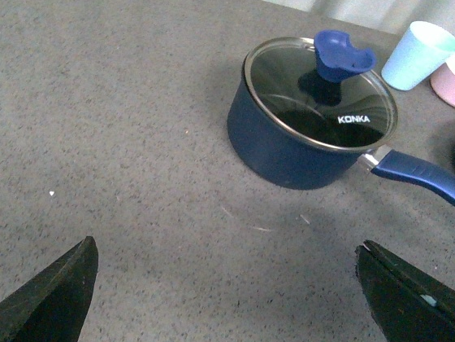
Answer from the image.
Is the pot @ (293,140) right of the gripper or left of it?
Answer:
Right.
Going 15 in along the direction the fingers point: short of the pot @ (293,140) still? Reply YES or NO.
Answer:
NO.
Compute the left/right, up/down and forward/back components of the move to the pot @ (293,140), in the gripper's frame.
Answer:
3.2 in to the right, 1.8 in down, 7.8 in forward.
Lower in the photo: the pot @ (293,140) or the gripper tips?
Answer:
The gripper tips.
